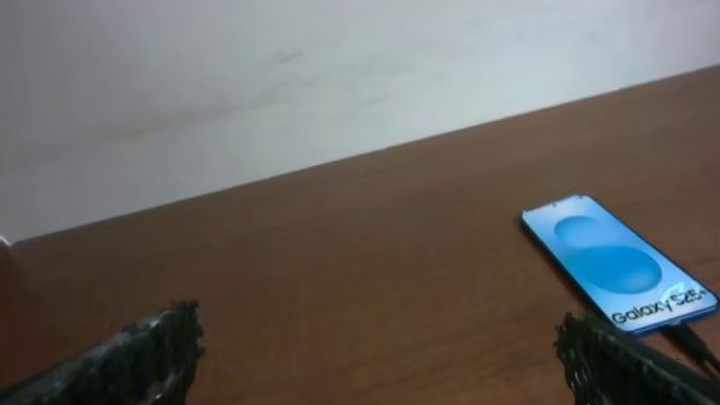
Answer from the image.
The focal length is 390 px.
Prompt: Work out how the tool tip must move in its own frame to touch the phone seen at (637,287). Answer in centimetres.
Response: It's 18.8 cm right, 12.0 cm down and 16.0 cm forward in the gripper's frame.

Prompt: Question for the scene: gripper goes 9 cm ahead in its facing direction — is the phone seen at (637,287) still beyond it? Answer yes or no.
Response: yes

